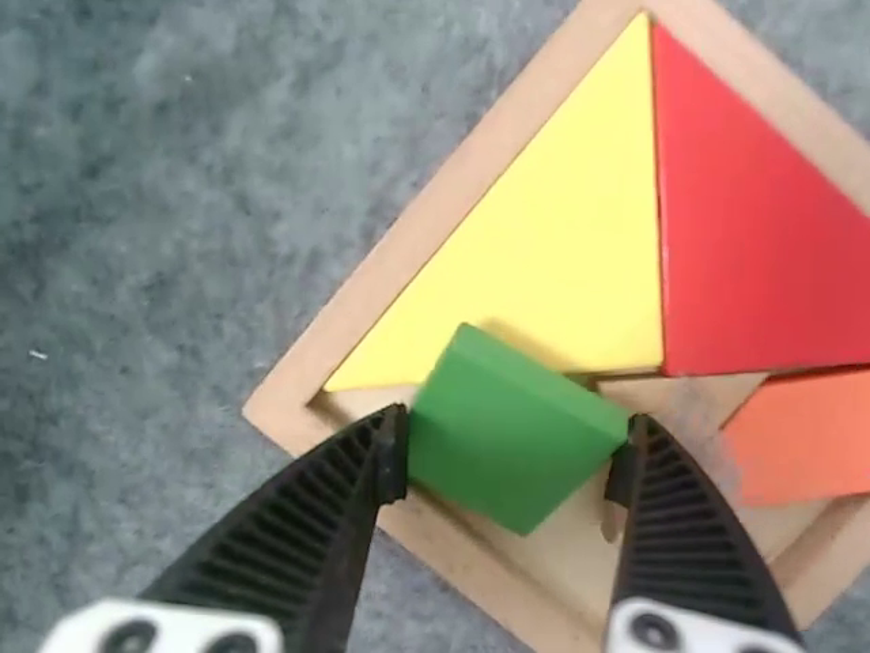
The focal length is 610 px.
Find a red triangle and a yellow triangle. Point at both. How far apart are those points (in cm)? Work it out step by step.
Red triangle: at (766, 245), depth ≈ 11.7 cm
Yellow triangle: at (551, 264), depth ≈ 11.8 cm
Offset across the image ≈ 4.1 cm
Depth offset = 11.8 − 11.7 = 0.1 cm
Distance = √(offset across the image² + depth offset²) = √(4.1² + 0.1²) = 4.1 cm
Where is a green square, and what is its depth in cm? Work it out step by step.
Pixel: (509, 436)
Edges: (421, 390), (585, 481)
Span in pixels = √((585 − 421)² + (481 − 390)²) = 188 px
True span ≈ 3.5 cm
Depth = focal length × true span ÷ span in pixels = 610 × 3.5 ÷ 188 = 11.4 cm
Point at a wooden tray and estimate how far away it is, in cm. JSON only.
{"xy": [541, 584], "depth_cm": 13.3}
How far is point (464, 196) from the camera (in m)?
0.115
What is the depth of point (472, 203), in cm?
11.5
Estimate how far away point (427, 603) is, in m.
0.133
